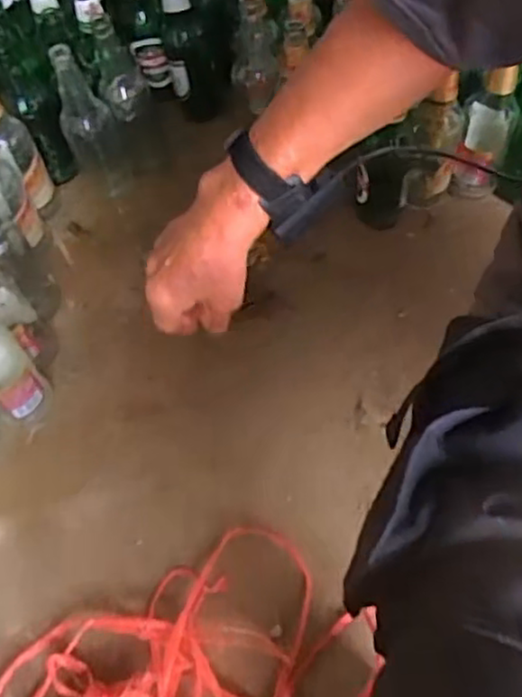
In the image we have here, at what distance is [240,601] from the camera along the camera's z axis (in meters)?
0.731

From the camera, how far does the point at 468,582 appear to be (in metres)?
0.287

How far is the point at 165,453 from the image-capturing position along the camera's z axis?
32.44 inches

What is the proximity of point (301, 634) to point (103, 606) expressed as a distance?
209 millimetres

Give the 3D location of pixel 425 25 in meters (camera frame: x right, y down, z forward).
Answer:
(0.084, -0.164, 0.324)

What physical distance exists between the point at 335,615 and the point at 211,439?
23.4 cm

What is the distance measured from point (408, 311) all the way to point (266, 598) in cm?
38.9

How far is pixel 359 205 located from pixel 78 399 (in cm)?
44.2

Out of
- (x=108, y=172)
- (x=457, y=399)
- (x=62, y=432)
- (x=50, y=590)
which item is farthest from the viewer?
(x=108, y=172)

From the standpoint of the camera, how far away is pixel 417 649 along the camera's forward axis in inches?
11.09

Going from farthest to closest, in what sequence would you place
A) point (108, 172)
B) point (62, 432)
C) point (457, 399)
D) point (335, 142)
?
1. point (108, 172)
2. point (62, 432)
3. point (335, 142)
4. point (457, 399)

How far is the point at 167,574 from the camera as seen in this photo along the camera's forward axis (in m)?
0.751

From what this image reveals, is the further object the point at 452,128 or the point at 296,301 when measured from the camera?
the point at 296,301

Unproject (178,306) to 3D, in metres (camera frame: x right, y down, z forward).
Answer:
(-0.067, -0.038, 0.555)

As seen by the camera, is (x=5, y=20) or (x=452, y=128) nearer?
(x=452, y=128)

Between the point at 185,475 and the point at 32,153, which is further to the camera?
the point at 32,153

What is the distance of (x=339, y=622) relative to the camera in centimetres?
71.7

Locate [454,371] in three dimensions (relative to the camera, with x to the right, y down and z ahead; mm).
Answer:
(113, 11, 401)

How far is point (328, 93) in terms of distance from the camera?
0.431 m

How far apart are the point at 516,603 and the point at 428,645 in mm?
37

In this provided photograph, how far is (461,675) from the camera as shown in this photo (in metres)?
0.264

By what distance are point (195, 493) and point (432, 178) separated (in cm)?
51.7

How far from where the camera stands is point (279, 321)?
0.892m
